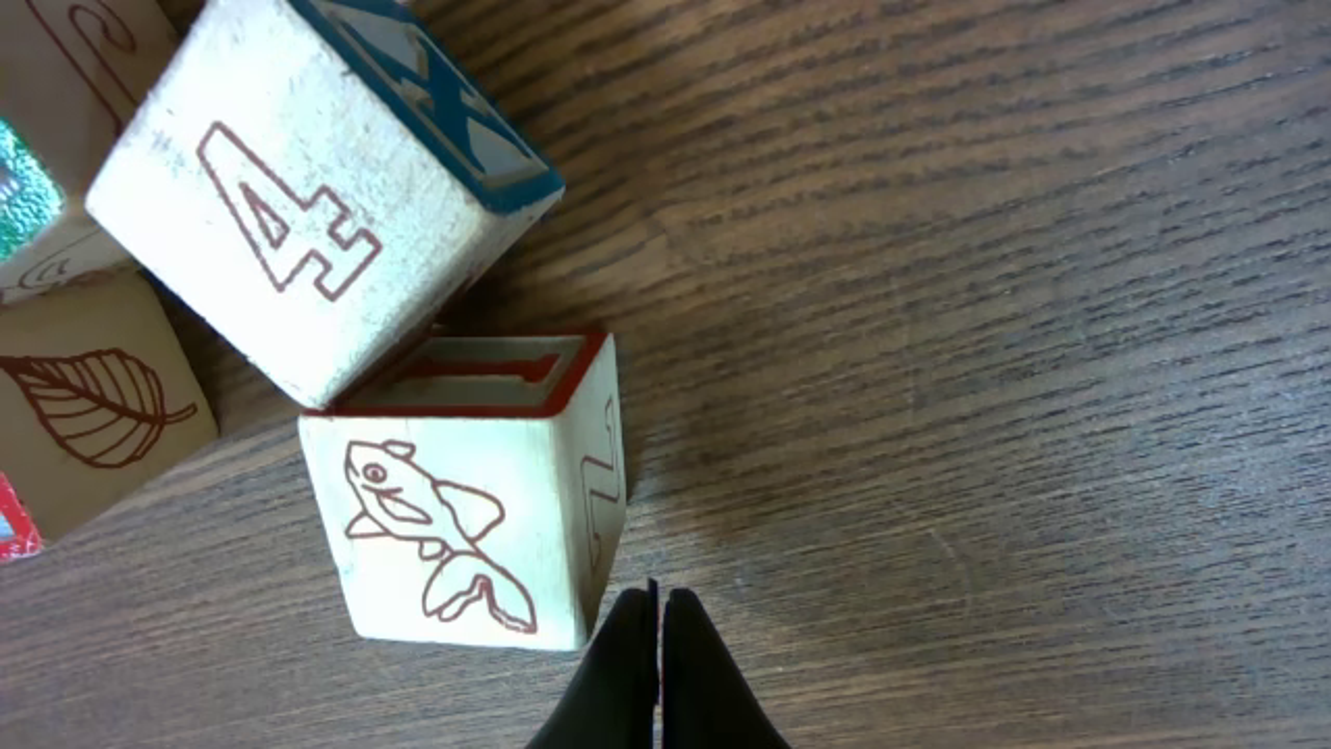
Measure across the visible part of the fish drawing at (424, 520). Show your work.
Actual span ≈ 2.9 cm
Endpoints: (350, 443), (533, 631)
Span in pixels = sqrt((533 - 350)^2 + (631 - 443)^2) = 262 px
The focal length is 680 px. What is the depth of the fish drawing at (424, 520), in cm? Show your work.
Distance from the camera = focal length * actual span / span in pixels = 680 * 2.9 / 262 = 7.5 cm
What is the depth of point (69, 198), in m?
0.065
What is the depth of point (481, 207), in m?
0.060
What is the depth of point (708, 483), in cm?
10.2
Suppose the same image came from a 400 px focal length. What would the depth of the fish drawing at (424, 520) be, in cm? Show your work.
Distance from the camera = focal length * actual span / span in pixels = 400 * 2.9 / 262 = 4.4 cm
